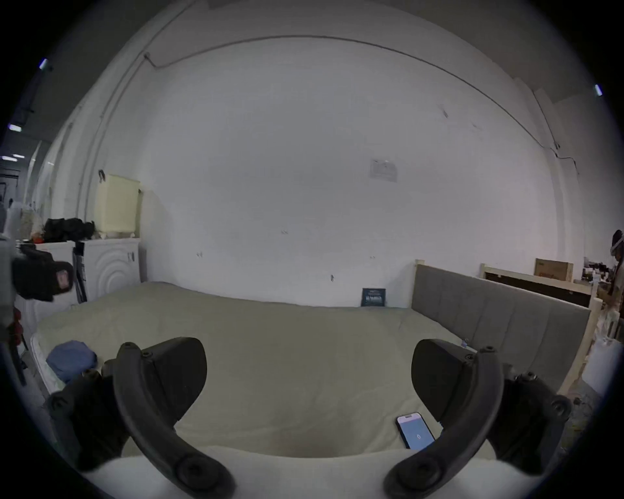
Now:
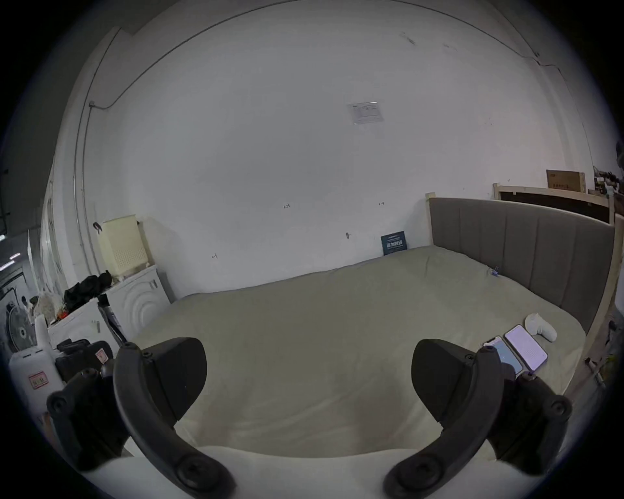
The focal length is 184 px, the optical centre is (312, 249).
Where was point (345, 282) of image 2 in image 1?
[318, 321]
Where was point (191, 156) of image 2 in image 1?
[214, 151]
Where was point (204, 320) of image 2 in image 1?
[169, 311]
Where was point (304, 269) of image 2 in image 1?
[281, 297]
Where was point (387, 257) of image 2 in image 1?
[364, 308]
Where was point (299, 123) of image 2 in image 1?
[322, 160]
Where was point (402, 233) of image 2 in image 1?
[383, 290]
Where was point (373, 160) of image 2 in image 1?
[377, 215]
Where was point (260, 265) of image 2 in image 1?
[240, 279]
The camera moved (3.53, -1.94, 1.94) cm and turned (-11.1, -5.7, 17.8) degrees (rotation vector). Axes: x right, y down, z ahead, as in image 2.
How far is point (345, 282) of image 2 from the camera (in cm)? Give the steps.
In image 1: (318, 321)
Lens distortion: small
With the camera's turn undone = (318, 321) rotated by (11.1, 5.7, -17.8) degrees = (351, 276)
Disparity in x = 351 - 345 = 6 px, too small to triangulate
Depth: about 94.1 cm
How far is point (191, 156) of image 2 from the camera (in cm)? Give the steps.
In image 1: (214, 151)
Lens distortion: too large to triangulate
Depth: about 107.2 cm
